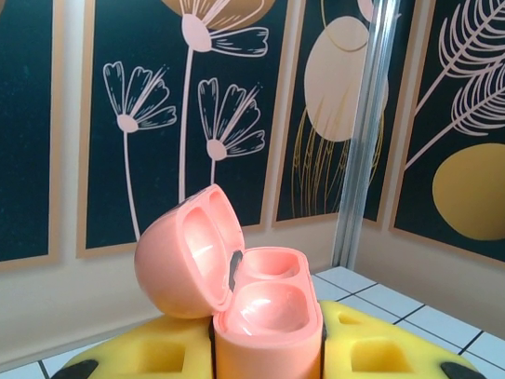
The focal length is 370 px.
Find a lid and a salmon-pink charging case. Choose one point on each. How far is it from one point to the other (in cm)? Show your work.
Lid: pixel (185, 251), depth: about 6.4 cm
Salmon-pink charging case: pixel (268, 323), depth: about 7.5 cm
Gap across the image: about 2.2 cm
Depth gap = 7.5 - 6.4 = 1.1 cm
Total distance = sqrt(gap across the image^2 + depth gap^2) = sqrt(2.2^2 + 1.1^2) = 2.5 cm
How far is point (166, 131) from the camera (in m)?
0.515
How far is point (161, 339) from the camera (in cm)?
6.9
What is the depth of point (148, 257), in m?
0.065
